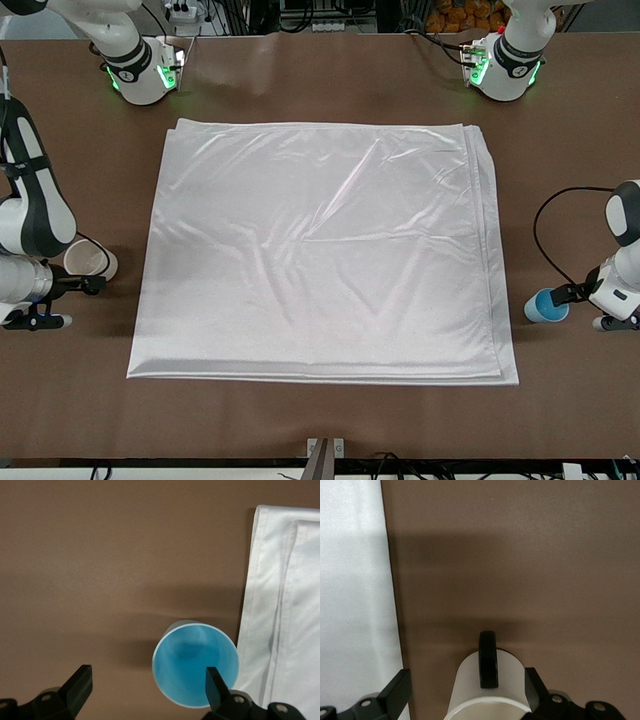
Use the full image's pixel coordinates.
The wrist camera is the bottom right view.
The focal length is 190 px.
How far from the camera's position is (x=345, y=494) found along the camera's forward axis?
0.193 metres

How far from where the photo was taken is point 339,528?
0.204 metres

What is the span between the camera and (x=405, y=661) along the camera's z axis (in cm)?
25.1

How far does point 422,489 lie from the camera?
0.619 feet

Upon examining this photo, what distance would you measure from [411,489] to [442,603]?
0.394ft

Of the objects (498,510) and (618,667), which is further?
(618,667)

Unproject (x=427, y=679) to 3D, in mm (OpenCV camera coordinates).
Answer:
(-72, 105, 257)

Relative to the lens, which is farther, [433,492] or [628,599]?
[628,599]

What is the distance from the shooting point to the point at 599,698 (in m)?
0.252

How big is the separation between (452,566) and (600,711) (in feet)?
0.568

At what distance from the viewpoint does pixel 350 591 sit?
0.225m

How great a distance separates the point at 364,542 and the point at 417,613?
0.096 metres

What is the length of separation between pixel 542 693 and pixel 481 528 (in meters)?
0.157

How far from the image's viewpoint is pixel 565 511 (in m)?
0.188

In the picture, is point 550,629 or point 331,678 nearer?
point 550,629

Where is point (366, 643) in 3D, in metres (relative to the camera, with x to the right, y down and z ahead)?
(-0.146, 0.054, 0.245)

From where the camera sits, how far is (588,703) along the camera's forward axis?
0.327 ft

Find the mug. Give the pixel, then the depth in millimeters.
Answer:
[490,692], 165 millimeters
